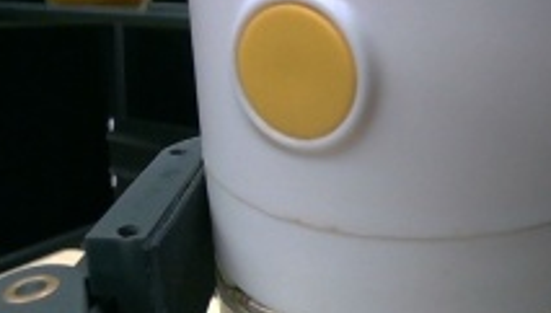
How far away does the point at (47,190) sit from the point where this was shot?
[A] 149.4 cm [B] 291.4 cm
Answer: A
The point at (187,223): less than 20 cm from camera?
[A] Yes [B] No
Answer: A
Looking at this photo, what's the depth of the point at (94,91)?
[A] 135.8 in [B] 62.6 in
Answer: B
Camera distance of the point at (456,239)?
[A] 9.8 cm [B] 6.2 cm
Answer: B
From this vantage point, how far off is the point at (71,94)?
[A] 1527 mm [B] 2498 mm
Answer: A
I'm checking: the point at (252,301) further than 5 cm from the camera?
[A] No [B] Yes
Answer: B
